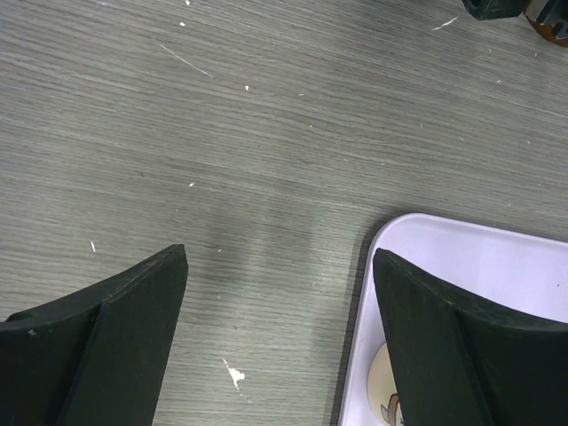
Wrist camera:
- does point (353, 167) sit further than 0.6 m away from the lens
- no
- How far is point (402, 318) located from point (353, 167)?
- 0.146 m
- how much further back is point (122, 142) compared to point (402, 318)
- 0.098 m
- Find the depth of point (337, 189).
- 0.240 m
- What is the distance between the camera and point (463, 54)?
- 0.260 m
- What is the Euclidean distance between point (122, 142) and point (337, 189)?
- 0.141 m
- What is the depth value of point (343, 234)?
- 0.241 m
